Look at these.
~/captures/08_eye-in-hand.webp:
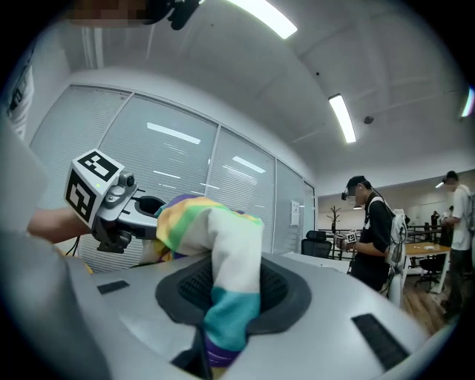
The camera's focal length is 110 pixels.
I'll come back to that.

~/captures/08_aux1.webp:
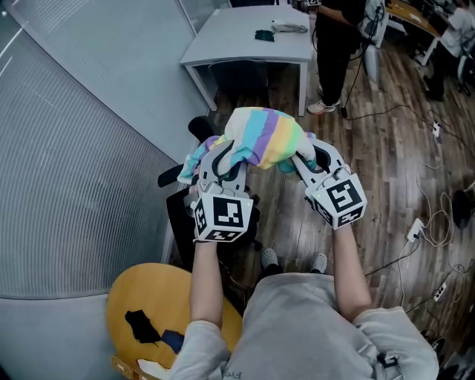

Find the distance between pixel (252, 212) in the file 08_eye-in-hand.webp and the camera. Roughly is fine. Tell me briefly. Its depth is about 1.4m.
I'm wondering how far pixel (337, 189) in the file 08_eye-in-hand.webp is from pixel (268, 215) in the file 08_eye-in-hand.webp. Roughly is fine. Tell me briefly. I'd say 2.5m.
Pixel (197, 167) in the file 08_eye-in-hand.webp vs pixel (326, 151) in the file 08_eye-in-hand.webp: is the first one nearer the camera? Yes.
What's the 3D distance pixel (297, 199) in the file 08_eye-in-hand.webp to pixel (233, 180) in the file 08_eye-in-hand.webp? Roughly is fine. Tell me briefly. approx 1.5m
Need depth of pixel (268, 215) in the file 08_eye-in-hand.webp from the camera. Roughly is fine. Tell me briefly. Looks like 1.5m.
